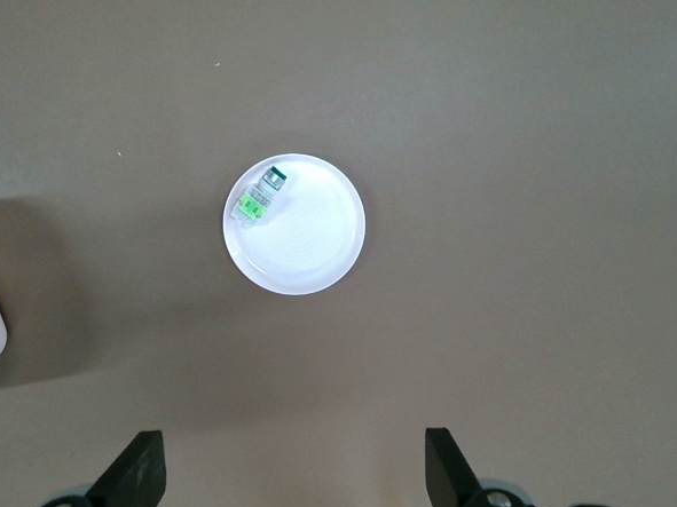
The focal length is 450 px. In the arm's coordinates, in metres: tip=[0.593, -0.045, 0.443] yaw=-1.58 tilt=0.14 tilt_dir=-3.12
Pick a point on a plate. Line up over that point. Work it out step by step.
Plate: pixel (302, 246)
Spot straight below the gripper: (311, 237)
Offset right in the picture ≈ -0.011 m
Offset up in the picture ≈ -0.012 m
Picture right, in the arm's axes = (cos(yaw), sin(yaw)) = (cos(-1.58), sin(-1.58)) = (-0.009, -1.000)
Picture up, in the arm's axes = (-sin(yaw), cos(yaw)) = (1.000, -0.009)
Move = offset right * picture right + offset up * picture up = -0.011 * (-0.009, -1.000) + (-0.012) * (1.000, -0.009) = (-0.012, 0.011) m
Goal = tip + move = (0.593, -0.045) + (-0.012, 0.011) = (0.581, -0.034) m
Distance to move = sqrt((-0.012)^2 + 0.011^2) = 0.016 m
Lined up before the move (within 0.02 m)? 0.016 < 0.02, so yes
